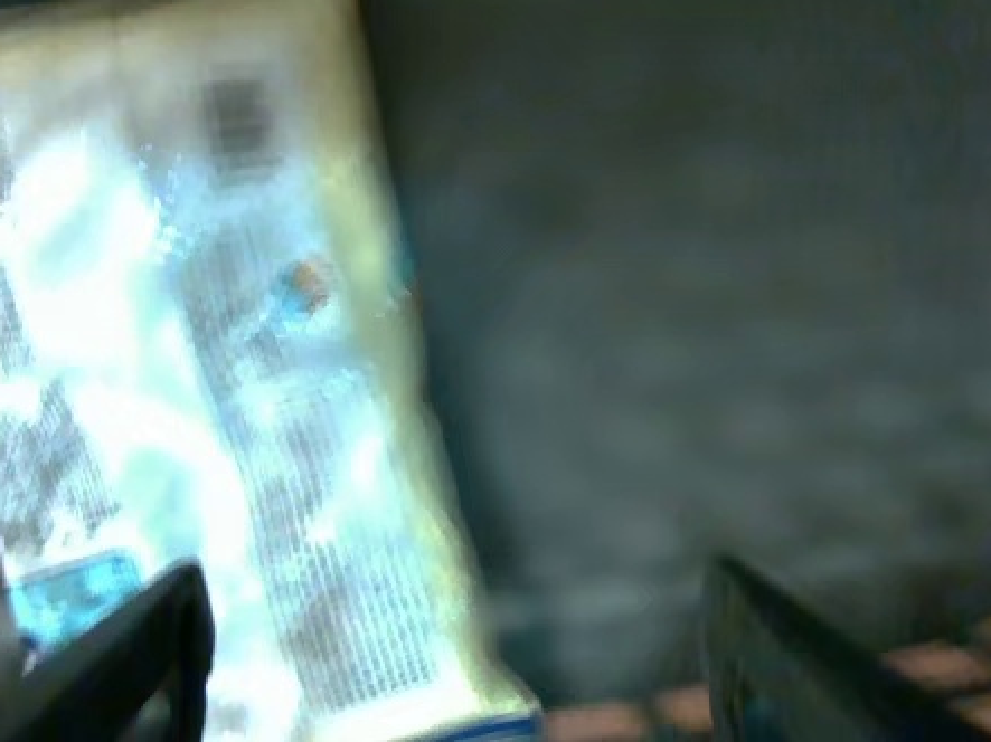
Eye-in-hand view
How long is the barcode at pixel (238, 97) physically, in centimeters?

2.4 centimetres

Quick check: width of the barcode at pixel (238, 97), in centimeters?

1.6 centimetres

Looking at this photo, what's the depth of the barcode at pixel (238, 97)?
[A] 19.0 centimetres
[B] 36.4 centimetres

[A] 19.0 centimetres

